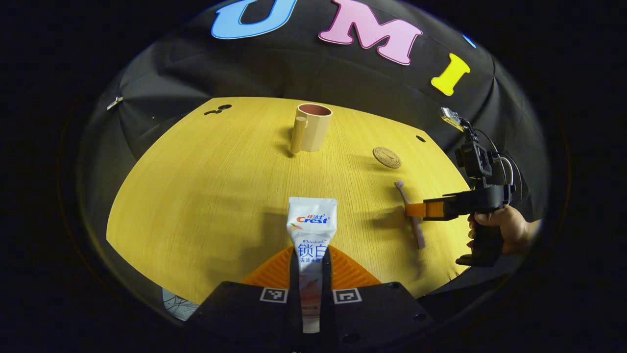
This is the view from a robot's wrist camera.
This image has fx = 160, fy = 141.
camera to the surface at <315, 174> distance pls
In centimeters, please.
29.7
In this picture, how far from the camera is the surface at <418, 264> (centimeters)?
19.2
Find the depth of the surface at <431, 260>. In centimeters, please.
19.6
